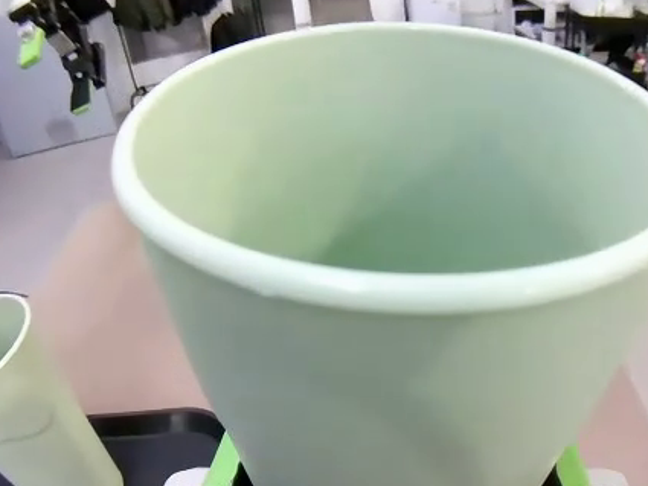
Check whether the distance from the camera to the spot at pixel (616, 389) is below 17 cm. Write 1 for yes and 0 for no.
0
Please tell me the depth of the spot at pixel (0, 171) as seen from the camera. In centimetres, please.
Close to 367.0 cm.
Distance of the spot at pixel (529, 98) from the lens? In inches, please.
Somewhere near 3.8 in.
